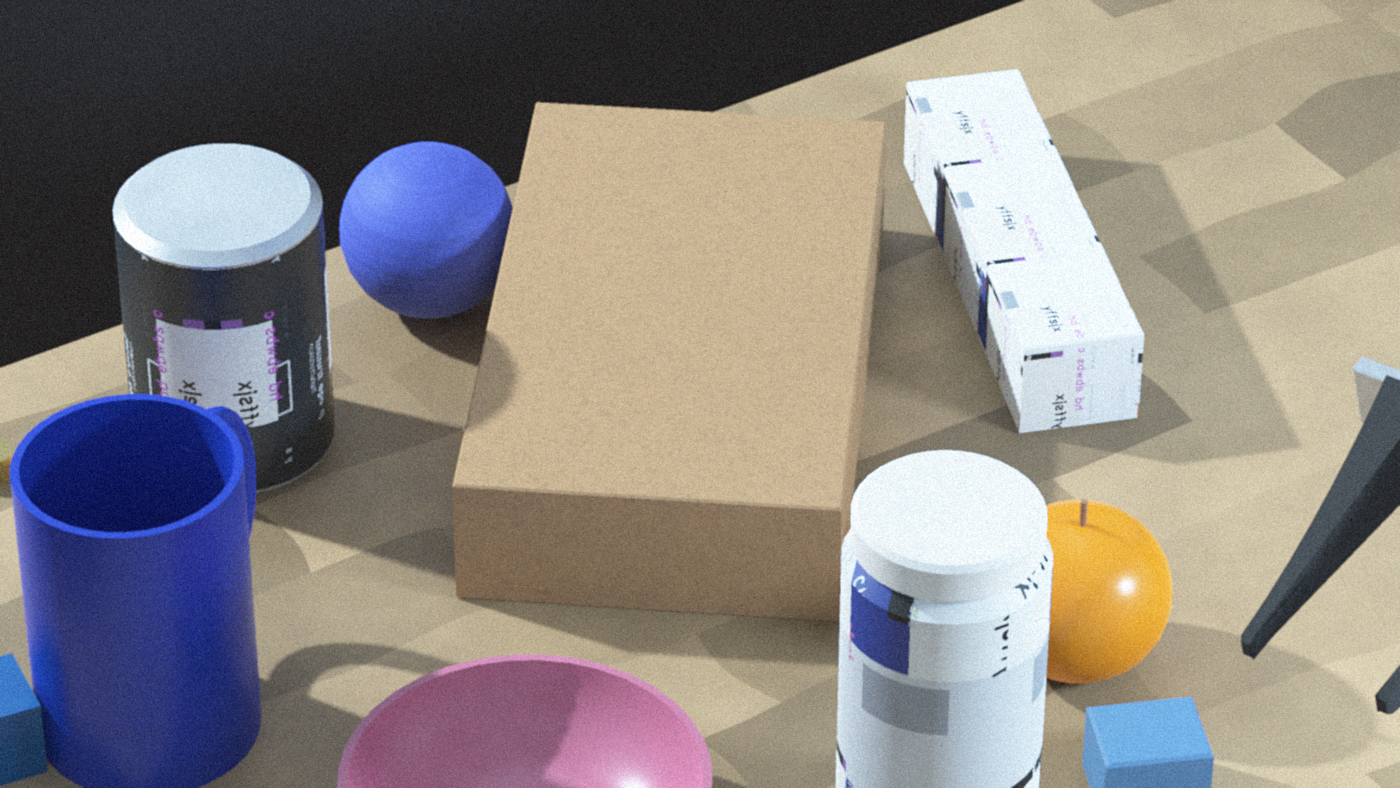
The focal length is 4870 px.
1. farther from camera: the spot at (623,147) than the jar near (943,626)?
(a) Yes
(b) No
(a)
2. i need the depth for the block near (1147,746)
(a) 1.62 m
(b) 6.31 m
(c) 3.19 m
(a)
3. Depth estimate for the box near (675,364), please.
(a) 1.74 m
(b) 6.90 m
(c) 3.47 m
(d) 0.88 m
(a)
